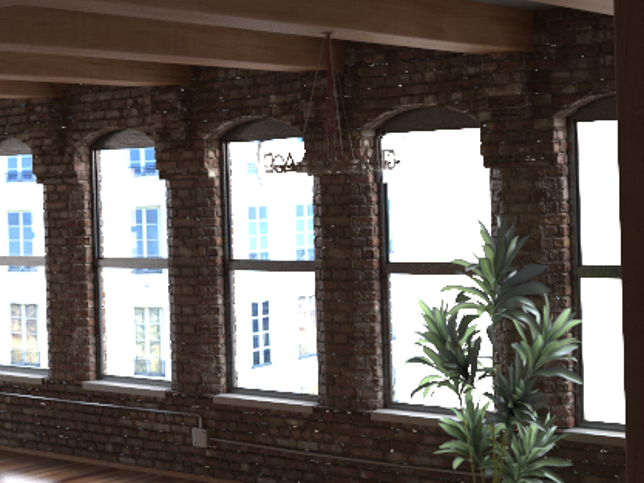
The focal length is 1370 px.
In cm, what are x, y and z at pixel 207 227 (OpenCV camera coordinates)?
(-90, -11, 1073)

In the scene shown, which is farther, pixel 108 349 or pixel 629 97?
pixel 108 349

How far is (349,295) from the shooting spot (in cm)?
992

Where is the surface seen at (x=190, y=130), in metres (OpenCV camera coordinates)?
(-1.03, -0.87, 10.67)

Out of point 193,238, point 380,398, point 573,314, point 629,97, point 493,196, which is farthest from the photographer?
point 193,238

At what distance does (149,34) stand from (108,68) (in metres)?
1.86

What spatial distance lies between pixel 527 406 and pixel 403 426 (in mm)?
1535

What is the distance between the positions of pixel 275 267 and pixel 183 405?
1.41 metres

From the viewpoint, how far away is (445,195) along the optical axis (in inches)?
380

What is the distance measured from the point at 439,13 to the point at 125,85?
3281mm

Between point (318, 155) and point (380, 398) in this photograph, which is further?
point (380, 398)

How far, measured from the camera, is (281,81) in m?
10.1

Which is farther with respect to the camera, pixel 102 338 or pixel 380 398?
pixel 102 338

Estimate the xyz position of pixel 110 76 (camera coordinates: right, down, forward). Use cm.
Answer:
(-155, -121, 993)

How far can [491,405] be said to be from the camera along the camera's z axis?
28.3 ft

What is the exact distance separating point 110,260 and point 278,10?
5200 millimetres

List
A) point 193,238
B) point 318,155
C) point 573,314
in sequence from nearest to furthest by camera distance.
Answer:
1. point 318,155
2. point 573,314
3. point 193,238

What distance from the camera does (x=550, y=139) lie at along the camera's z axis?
8906 millimetres

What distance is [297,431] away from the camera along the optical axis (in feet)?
33.7

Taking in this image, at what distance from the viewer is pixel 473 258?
376 inches

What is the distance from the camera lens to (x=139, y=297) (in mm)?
11381

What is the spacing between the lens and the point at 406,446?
382 inches

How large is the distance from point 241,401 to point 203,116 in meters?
2.23
